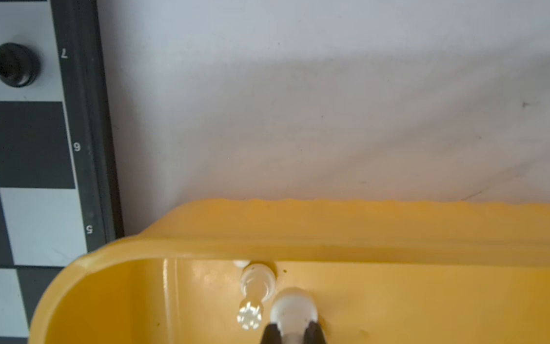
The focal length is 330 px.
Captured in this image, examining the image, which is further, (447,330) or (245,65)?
(447,330)

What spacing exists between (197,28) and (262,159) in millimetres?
61

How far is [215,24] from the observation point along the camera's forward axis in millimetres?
141

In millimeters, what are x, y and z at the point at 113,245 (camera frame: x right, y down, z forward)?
(-47, 20, 100)

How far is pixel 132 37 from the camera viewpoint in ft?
0.478

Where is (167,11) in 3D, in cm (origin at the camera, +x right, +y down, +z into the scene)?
(-4.7, -6.5, 14.1)

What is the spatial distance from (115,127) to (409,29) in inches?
5.50

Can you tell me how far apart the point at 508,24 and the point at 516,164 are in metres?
0.058

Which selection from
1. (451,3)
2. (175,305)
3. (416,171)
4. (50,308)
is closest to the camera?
(50,308)

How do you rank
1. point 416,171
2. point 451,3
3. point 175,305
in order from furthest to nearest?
point 175,305, point 416,171, point 451,3

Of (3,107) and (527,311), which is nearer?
(3,107)

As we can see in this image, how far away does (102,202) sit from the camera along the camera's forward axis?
5.79 inches

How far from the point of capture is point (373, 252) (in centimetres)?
9.1

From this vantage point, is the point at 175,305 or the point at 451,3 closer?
the point at 451,3

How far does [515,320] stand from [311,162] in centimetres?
12.8

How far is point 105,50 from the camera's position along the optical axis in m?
0.148

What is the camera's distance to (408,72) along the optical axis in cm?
13.9

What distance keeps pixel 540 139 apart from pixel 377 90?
0.251 ft

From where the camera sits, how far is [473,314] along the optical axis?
164mm

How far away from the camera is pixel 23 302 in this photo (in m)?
0.165

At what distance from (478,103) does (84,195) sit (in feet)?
0.581

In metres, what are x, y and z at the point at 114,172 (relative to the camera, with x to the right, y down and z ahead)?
(-0.074, -0.001, 0.155)

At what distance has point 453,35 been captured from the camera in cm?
13.3
